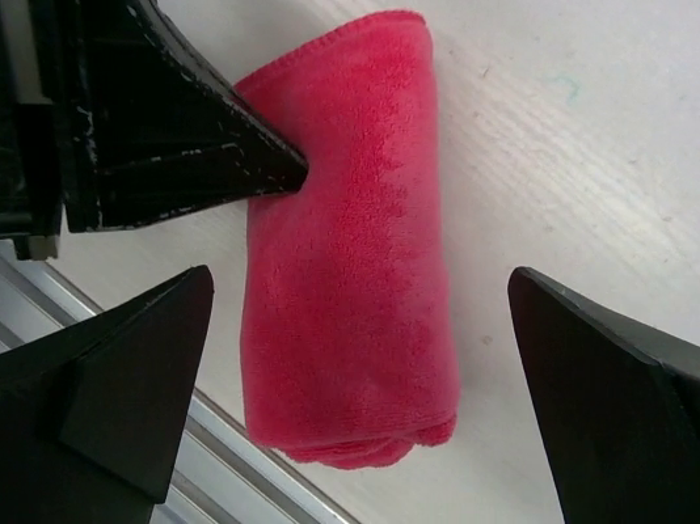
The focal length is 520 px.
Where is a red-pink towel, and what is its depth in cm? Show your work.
Location: (349, 354)
Edges: (323, 36), (357, 466)
Size in pixels = √((357 - 323)² + (466 - 36)²) = 431 px
True size ≈ 16.4 cm
Distance = focal length · true size / size in pixels = 520 · 16.4 / 431 = 19.8 cm
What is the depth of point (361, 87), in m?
0.187
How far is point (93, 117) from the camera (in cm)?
14.6
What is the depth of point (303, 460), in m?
0.197
